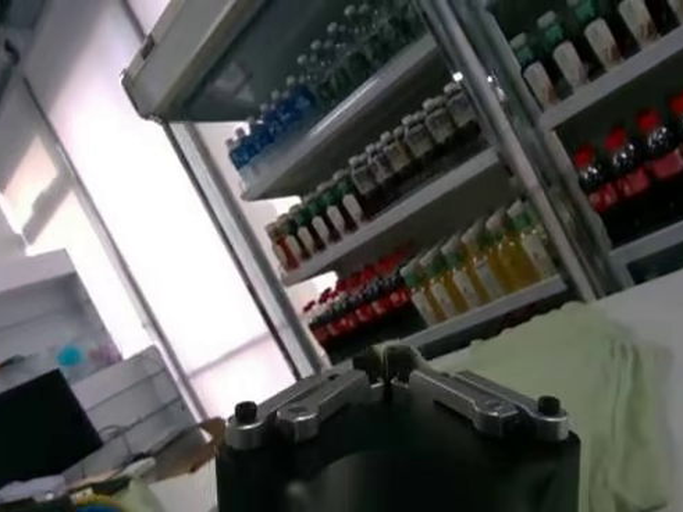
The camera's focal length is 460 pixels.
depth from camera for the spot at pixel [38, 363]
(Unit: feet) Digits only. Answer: 10.5
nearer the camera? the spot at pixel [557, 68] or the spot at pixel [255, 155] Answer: spot at pixel [557, 68]
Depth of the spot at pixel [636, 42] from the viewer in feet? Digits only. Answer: 3.1
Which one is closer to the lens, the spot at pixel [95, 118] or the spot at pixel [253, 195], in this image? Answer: spot at pixel [253, 195]
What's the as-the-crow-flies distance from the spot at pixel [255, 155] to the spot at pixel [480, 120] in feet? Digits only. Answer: 2.9
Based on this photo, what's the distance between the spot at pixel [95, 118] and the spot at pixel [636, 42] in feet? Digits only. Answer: 10.1
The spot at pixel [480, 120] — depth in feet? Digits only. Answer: 3.3
